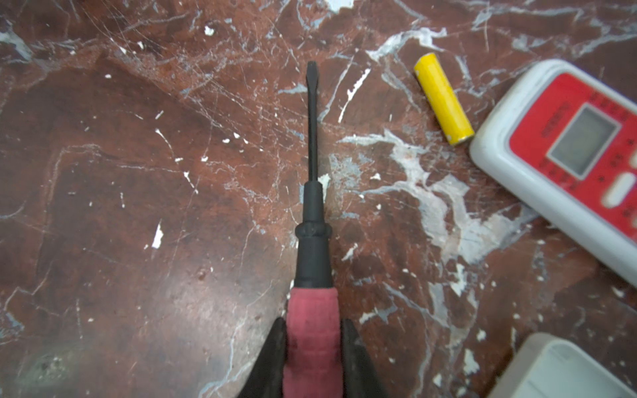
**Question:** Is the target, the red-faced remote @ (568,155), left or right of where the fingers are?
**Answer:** right

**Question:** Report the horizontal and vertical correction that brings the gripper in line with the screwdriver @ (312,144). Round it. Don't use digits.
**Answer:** right by zero centimetres, up by six centimetres

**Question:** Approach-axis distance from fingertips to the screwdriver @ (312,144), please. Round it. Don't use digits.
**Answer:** five centimetres

